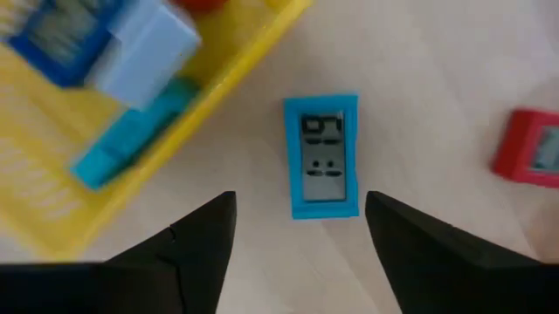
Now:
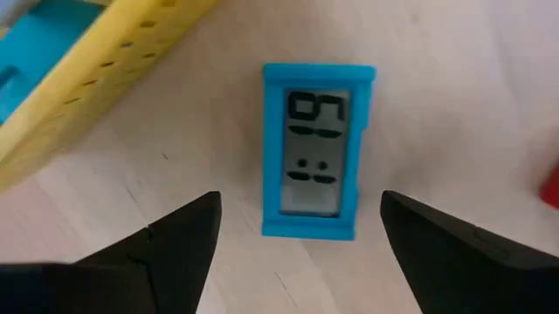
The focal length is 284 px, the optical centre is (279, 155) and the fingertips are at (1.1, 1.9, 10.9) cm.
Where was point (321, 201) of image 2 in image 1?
[332, 190]
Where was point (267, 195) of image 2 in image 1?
[293, 190]
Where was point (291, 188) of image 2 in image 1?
[310, 183]
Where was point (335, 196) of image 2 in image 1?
[342, 185]
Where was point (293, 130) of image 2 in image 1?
[307, 141]
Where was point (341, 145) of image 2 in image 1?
[341, 148]
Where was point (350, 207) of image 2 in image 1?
[353, 192]
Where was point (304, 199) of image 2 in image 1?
[320, 189]
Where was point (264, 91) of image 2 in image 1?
[284, 117]
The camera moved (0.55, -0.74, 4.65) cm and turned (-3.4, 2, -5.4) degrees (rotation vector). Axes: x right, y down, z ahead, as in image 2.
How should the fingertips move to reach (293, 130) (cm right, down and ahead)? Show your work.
In image 1: (307, 141)
Lens distortion: small
With the camera's turn undone = (307, 141) rotated by (3.4, -2, 5.4) degrees = (299, 126)
Shift in x = 299 - 293 = 6 px, too small to triangulate
Depth by eye ~ 10.4 cm
Right of the camera = (x - centre x) * depth / focal length = (293 - 279) * 10.4 / 284 = 0.5 cm
Down from the camera = (y - centre y) * depth / focal length = (130 - 155) * 10.4 / 284 = -0.9 cm
From the fingertips = (right, down, depth) - fingertips = (0.5, -0.9, 10.4) - (1.1, 1.9, 10.9) = (-0.6, -2.8, -0.5) cm
Between the fingers? no
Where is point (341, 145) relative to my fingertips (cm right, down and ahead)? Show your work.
In image 1: (341, 148)
Lens distortion: small, but the shift is too small to rely on once the turn is undone
Depth by eye ~ 10.4 cm
Right of the camera = (x - centre x) * depth / focal length = (341 - 279) * 10.4 / 284 = 2.3 cm
Down from the camera = (y - centre y) * depth / focal length = (145 - 155) * 10.4 / 284 = -0.4 cm
From the fingertips = (right, down, depth) - fingertips = (2.3, -0.4, 10.4) - (1.1, 1.9, 10.9) = (1.2, -2.3, -0.5) cm
Between the fingers? no
